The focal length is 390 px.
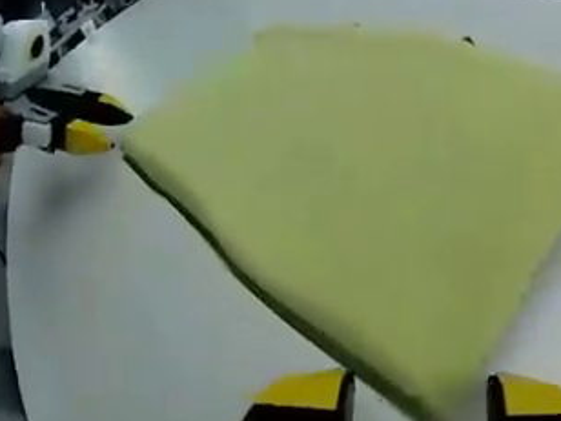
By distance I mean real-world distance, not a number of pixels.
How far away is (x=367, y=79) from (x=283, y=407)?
0.738ft

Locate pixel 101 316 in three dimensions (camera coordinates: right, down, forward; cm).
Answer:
(-11.8, 6.4, 21.9)

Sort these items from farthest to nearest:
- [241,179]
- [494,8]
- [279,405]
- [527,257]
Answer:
1. [494,8]
2. [241,179]
3. [527,257]
4. [279,405]

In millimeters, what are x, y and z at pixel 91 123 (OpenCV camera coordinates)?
(-198, -81, 351)

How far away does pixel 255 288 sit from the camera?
7.13 inches

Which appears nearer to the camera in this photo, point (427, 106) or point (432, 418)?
point (432, 418)

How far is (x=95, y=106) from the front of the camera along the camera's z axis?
350 mm

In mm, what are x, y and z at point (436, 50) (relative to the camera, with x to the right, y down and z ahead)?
(109, -120, 250)

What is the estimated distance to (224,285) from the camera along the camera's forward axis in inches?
7.50

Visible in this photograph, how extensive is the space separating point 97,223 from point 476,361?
0.930 ft

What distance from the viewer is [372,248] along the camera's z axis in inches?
6.44

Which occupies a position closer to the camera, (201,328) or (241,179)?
(201,328)

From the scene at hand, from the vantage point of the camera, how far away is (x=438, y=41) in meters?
0.26

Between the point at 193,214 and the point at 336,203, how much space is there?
0.10 m

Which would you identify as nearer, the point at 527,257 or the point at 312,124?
the point at 527,257

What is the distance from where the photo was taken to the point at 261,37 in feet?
1.32

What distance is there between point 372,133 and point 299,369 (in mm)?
135

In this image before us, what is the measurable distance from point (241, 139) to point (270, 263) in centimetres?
11.5

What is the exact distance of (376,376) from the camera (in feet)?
0.42

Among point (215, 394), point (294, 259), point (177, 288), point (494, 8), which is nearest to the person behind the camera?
point (215, 394)

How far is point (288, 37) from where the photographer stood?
1.219 feet

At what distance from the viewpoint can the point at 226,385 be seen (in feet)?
0.51

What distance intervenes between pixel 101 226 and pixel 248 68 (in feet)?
0.64
